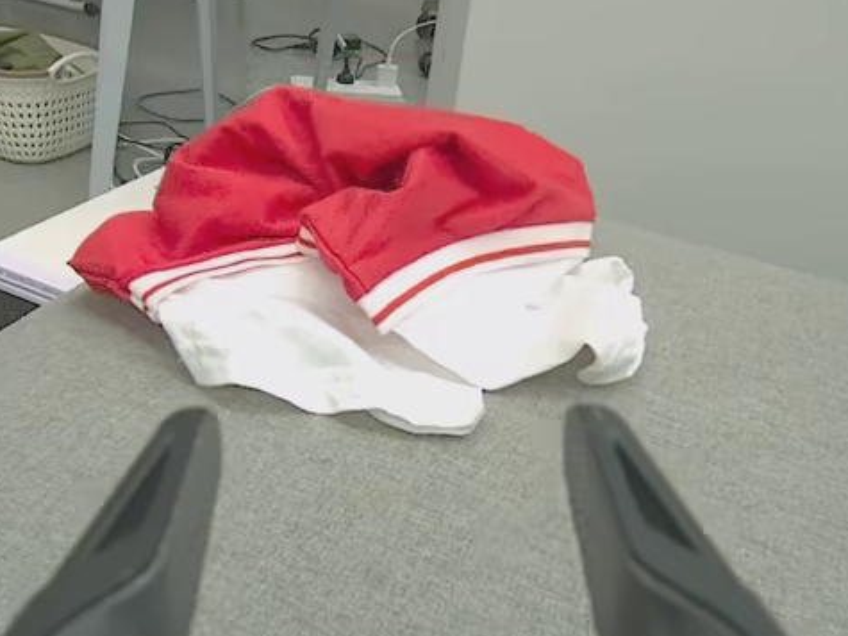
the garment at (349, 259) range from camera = 0.329 metres.
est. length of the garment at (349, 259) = 0.235 metres.
